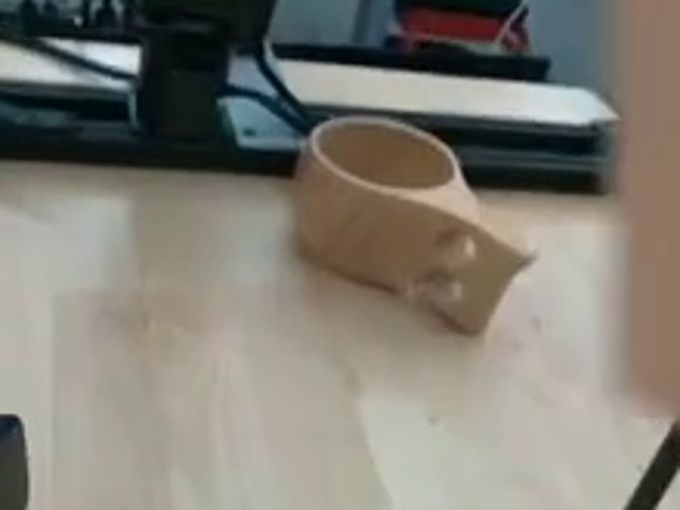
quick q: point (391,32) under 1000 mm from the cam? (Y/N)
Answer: N.
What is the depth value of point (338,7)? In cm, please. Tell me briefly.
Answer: The camera sees point (338,7) at a depth of 331.5 cm.
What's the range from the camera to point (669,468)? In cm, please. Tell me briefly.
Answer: The z-distance from the camera to point (669,468) is 33.3 cm.
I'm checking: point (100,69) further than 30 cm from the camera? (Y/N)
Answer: Y.
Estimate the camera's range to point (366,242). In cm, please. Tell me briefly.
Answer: Point (366,242) is at a depth of 54.6 cm.
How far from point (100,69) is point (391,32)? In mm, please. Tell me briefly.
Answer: Taking depth into account, point (391,32) and point (100,69) are 2101 mm apart.
